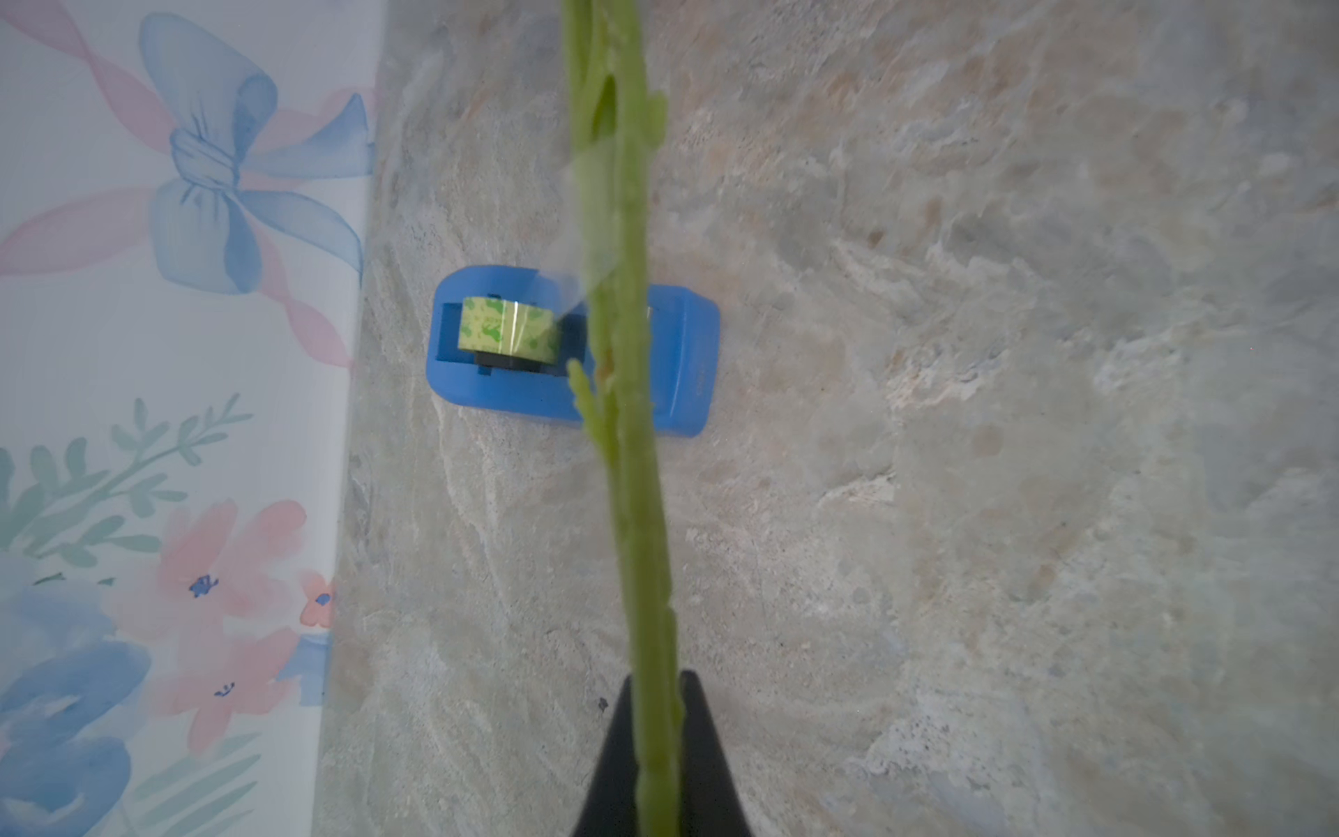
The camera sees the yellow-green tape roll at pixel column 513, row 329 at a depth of 16.7 cm.
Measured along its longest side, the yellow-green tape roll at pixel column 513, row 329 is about 3.5 cm.
